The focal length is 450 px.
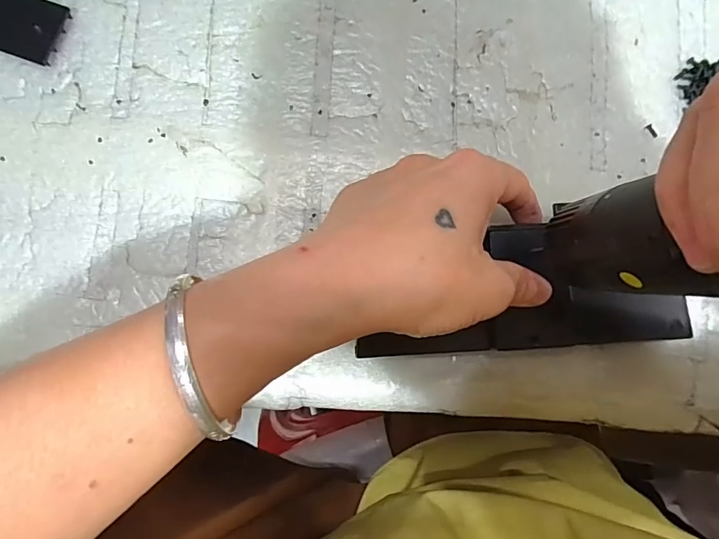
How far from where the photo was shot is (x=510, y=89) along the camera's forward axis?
25.7cm

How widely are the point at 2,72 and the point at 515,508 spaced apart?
1.141 ft

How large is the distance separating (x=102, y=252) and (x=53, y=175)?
5.1 cm

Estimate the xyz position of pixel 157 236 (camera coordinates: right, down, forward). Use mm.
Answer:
(-109, -18, 238)

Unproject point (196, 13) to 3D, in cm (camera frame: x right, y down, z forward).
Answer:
(-9.3, -14.6, 24.9)

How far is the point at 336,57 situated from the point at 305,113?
0.037 m

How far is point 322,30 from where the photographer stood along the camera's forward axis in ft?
0.828

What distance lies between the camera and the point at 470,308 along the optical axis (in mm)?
165

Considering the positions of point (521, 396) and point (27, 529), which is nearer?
point (27, 529)

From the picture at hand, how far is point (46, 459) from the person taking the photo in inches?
4.46

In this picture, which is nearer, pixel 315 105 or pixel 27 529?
pixel 27 529

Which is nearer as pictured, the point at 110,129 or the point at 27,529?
the point at 27,529

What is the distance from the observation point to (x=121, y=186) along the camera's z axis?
0.787ft

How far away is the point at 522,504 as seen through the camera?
210mm

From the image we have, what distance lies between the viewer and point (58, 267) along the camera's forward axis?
0.764 feet

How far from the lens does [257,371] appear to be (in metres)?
0.138

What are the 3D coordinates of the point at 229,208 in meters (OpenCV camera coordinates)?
(-0.072, -0.034, 0.243)

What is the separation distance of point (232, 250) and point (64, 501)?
14.2 centimetres

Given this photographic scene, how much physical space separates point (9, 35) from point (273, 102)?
14.9 centimetres

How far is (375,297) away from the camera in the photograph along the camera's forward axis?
0.145 meters

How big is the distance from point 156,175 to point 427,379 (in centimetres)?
18.3
